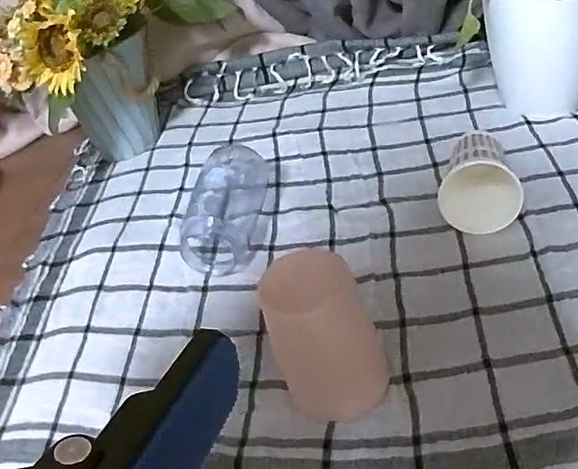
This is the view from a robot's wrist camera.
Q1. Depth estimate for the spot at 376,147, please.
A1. 624 mm

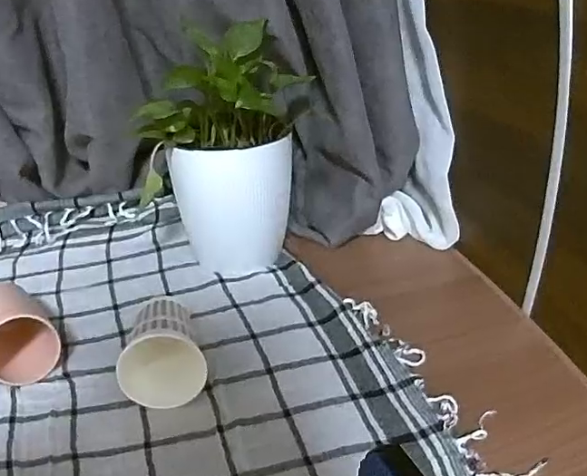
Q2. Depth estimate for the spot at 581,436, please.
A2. 423 mm

